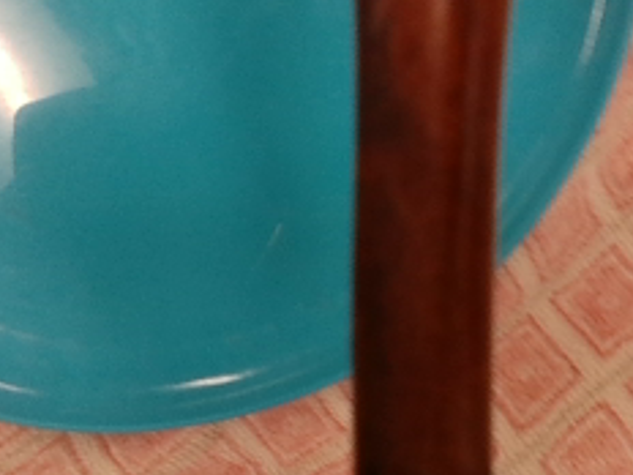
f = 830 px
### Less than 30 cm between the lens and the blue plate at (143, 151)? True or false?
true

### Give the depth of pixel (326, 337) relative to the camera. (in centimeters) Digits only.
15.6

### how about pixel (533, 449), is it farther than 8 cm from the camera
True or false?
true

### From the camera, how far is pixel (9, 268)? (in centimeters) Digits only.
15.5

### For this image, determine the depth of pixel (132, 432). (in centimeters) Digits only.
16.0

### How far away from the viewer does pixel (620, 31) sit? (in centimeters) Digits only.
14.6

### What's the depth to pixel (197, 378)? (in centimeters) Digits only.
15.8

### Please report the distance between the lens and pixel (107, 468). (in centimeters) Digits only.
16.4

